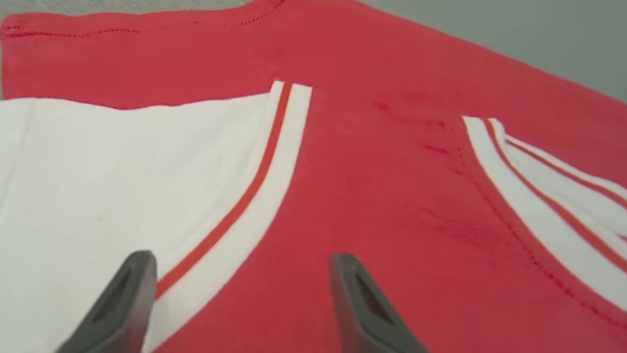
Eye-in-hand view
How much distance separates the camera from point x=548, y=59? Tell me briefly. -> Looks like 527 mm.
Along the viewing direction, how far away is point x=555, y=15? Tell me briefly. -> 506 mm from the camera.
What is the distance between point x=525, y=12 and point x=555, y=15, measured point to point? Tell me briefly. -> About 28 mm.
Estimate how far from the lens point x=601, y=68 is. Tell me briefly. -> 502 mm.
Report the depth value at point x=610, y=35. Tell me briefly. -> About 485 mm.
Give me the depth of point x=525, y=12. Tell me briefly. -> 521 mm.
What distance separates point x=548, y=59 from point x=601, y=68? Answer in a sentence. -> That's roughly 49 mm.
